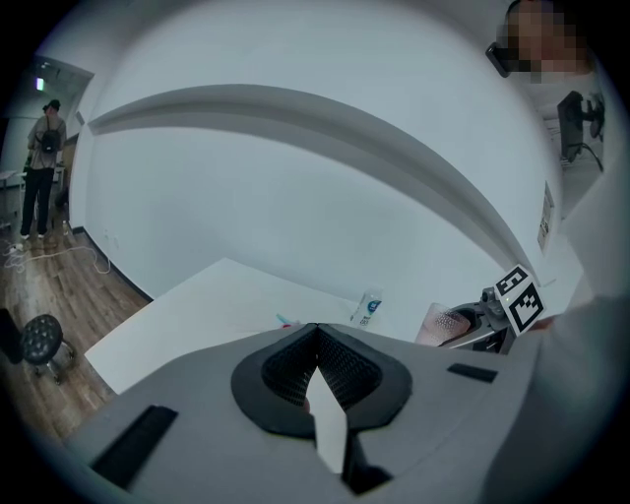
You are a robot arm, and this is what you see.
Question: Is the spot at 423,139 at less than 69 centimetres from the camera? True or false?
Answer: true

